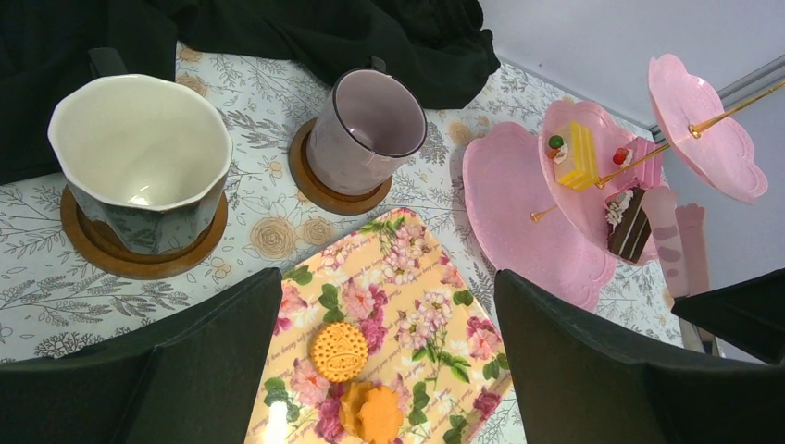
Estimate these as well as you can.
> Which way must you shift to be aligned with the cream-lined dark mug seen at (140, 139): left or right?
Left, I think.
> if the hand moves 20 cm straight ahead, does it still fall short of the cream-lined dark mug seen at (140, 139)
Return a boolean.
False
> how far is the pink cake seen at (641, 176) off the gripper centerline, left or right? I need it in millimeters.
Approximately 270 mm right.
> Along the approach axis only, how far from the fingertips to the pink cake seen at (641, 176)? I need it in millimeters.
235 mm forward.
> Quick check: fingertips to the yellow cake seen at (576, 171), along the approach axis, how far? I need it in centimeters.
21.0 cm or so.
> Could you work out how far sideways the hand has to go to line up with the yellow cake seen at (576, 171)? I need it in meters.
Roughly 0.181 m right for the yellow cake seen at (576, 171).
